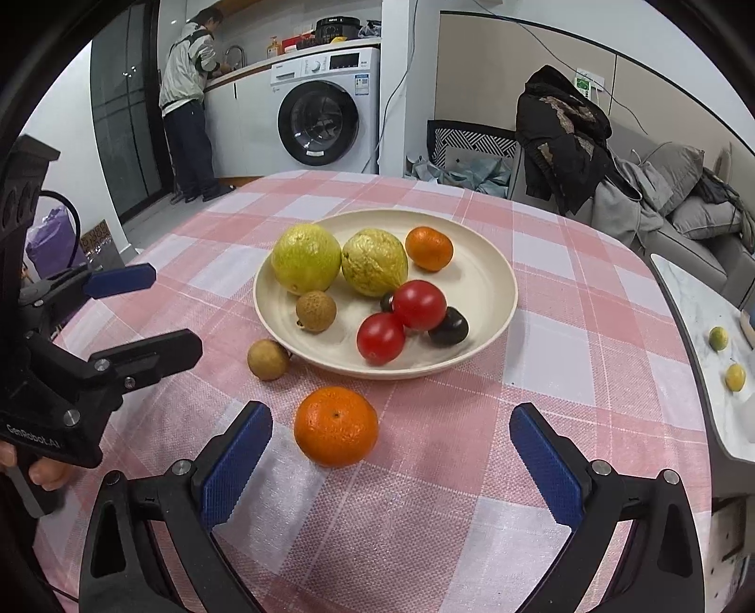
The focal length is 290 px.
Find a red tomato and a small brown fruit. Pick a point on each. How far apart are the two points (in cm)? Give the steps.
Red tomato: pixel (418, 301), depth ≈ 15.8 cm
Small brown fruit: pixel (315, 307), depth ≈ 17.4 cm
Gap in the image plane ≈ 6.1 cm
Depth gap = 17.4 - 15.8 = 1.6 cm
Distance = √(gap in the image plane² + depth gap²) = √(6.1² + 1.6²) = 6.3 cm
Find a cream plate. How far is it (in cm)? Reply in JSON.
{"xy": [478, 284], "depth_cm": 23.1}
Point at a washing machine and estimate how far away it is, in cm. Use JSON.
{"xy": [326, 94], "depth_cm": 100.3}
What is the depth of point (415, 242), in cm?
22.3
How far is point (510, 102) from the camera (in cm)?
116.9
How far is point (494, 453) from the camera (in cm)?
13.8
